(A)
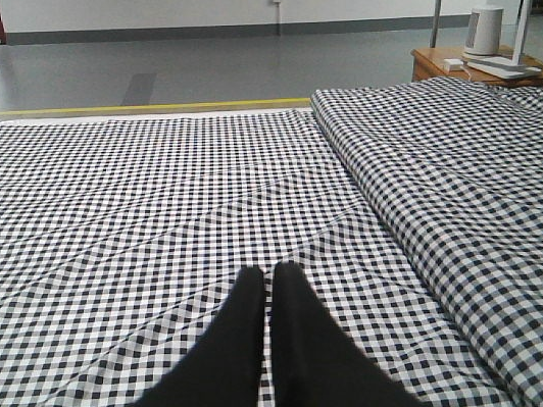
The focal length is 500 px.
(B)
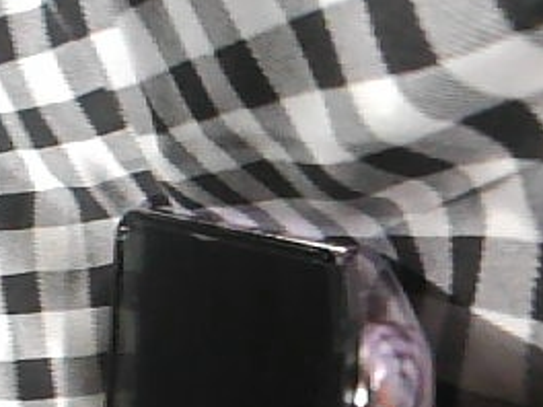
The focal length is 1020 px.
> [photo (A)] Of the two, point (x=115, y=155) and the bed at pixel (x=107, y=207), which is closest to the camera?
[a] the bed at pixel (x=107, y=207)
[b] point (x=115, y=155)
[a] the bed at pixel (x=107, y=207)
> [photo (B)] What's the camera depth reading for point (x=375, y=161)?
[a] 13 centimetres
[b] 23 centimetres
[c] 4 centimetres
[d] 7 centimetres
[a] 13 centimetres
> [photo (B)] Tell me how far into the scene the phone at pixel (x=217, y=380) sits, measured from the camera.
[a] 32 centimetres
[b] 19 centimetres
[b] 19 centimetres
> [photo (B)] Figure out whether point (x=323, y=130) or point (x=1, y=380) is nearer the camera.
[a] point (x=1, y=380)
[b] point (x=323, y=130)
[b] point (x=323, y=130)
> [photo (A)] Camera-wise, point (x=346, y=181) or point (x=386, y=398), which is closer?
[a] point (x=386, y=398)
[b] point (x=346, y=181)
[a] point (x=386, y=398)
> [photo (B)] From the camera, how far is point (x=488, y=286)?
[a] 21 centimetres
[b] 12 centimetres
[b] 12 centimetres
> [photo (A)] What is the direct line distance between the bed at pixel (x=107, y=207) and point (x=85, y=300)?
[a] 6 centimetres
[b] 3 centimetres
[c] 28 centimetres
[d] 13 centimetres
[c] 28 centimetres
